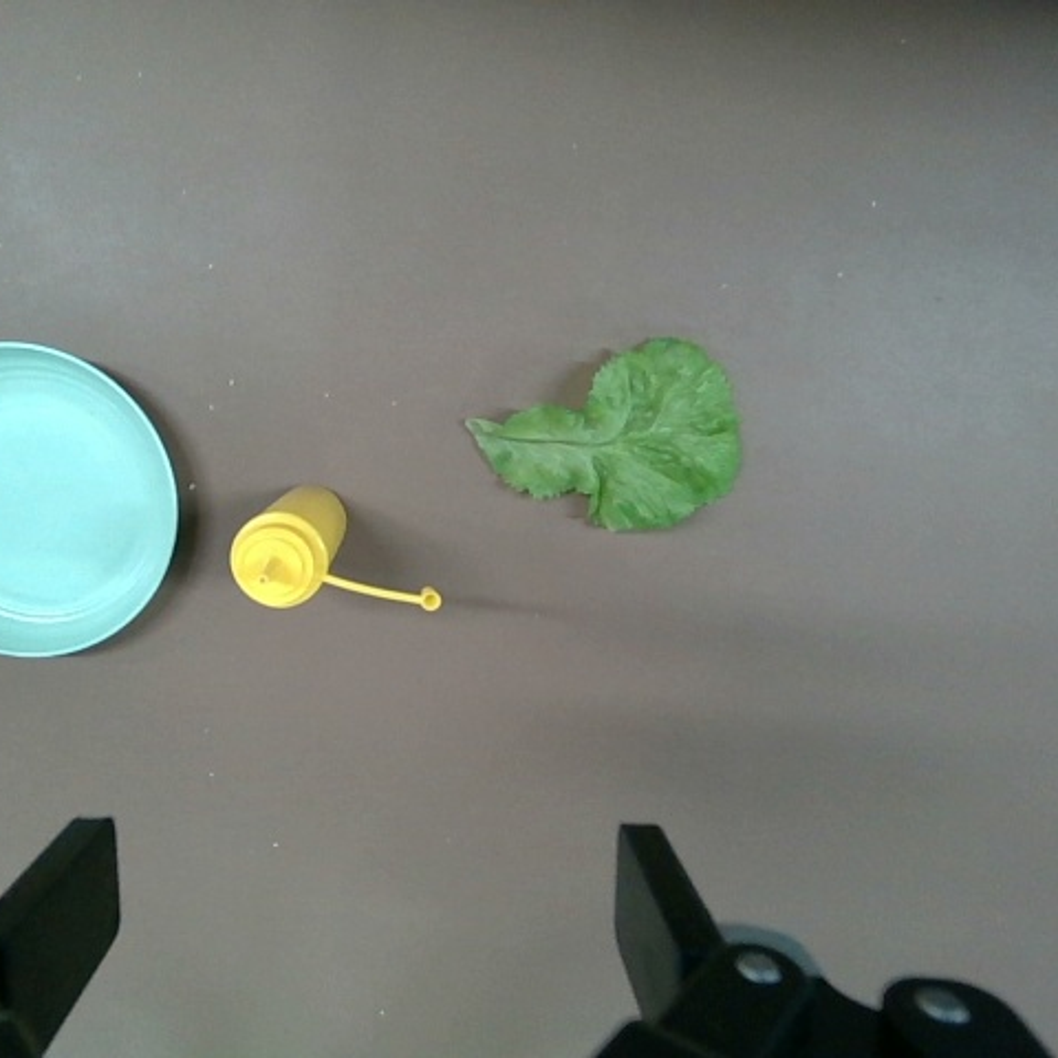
- If this photo were flipped top-to-bottom, on which side would the yellow squeeze bottle at [287, 545] appear, left or right?
= left
- Setting something down next to the yellow squeeze bottle at [287, 545] but not between the yellow squeeze bottle at [287, 545] and the ruffled green lettuce leaf, which side of the yellow squeeze bottle at [287, 545] should it go, right or left?
= left
